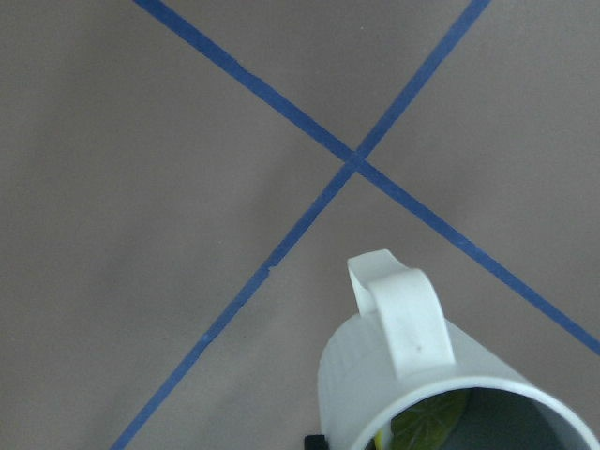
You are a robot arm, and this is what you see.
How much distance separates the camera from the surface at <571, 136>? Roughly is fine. around 31 cm
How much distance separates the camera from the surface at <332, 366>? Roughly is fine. around 17 cm
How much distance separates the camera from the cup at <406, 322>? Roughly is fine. around 13 cm
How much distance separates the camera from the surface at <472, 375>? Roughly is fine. around 13 cm
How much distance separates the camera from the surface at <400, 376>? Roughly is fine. around 13 cm
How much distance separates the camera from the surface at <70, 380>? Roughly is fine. around 35 cm
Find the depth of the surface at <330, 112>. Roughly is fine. around 29 cm
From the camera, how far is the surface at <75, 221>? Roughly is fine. around 30 cm
